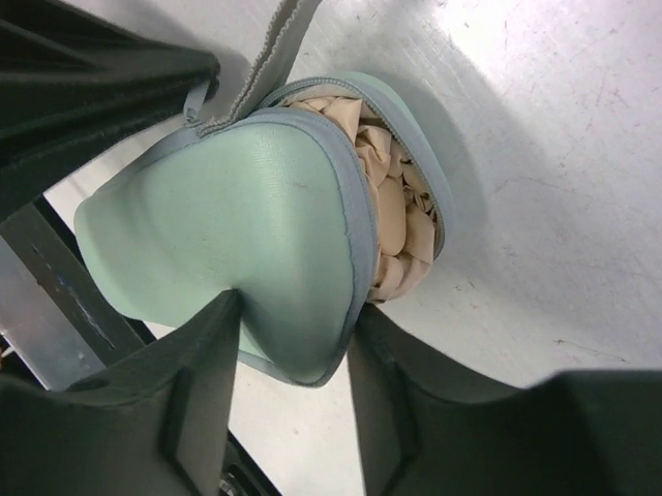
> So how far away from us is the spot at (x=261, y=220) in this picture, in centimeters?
12.0 centimeters.
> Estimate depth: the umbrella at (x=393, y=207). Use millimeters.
128 millimeters.
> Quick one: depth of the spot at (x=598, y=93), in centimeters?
11.5 centimeters.
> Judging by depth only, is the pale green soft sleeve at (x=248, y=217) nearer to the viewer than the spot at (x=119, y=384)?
No.
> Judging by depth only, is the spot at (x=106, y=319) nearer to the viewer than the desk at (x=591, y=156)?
No.
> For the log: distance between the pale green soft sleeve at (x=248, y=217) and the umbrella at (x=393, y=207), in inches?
1.6 inches.
